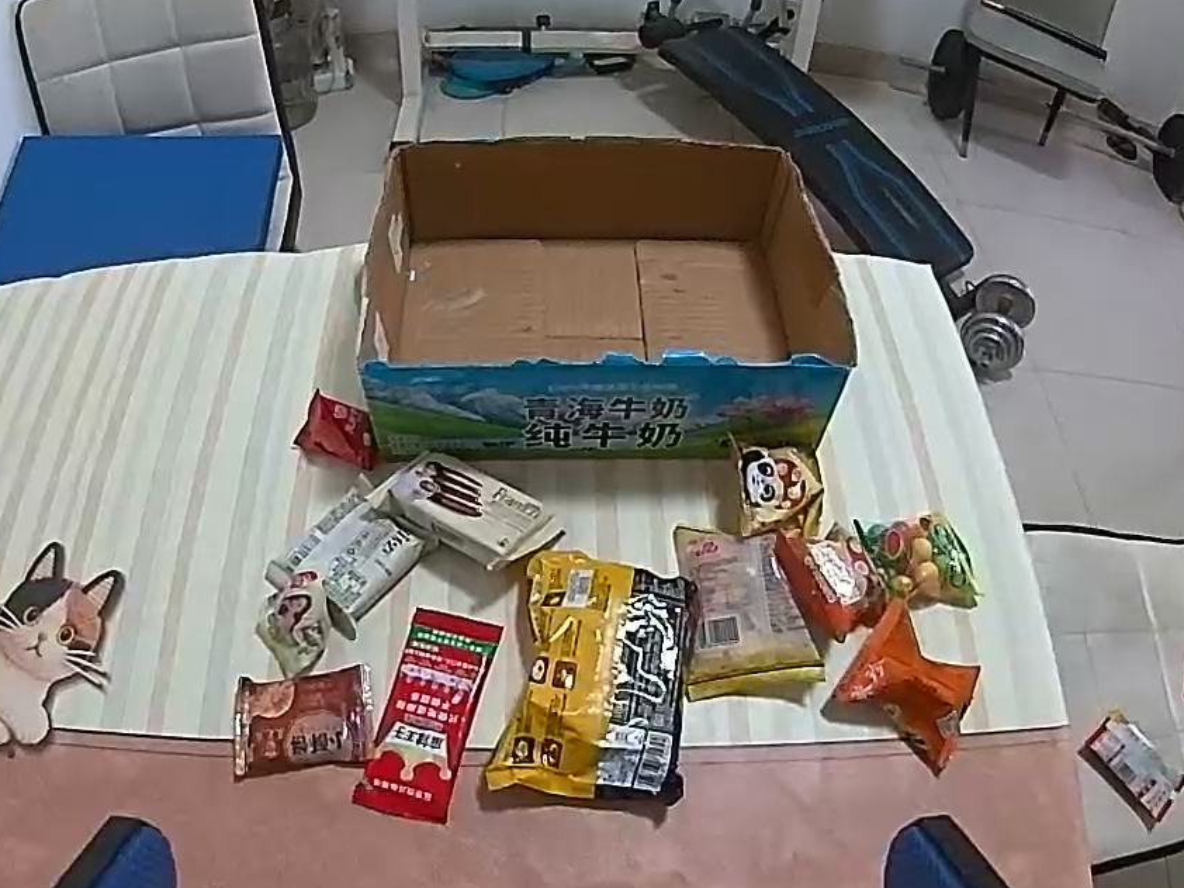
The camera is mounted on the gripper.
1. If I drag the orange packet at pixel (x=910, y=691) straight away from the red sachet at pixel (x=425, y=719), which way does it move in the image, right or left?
Right
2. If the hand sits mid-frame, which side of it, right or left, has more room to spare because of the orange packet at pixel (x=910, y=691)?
Left
